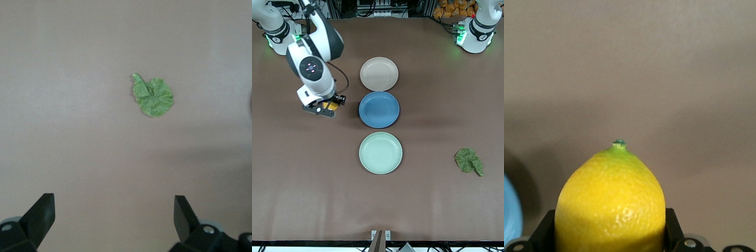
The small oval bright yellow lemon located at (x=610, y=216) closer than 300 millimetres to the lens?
yes
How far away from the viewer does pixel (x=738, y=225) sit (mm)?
322 millimetres
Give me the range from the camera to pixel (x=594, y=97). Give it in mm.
265 millimetres
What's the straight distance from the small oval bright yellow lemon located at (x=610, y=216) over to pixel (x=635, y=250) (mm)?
21 millimetres
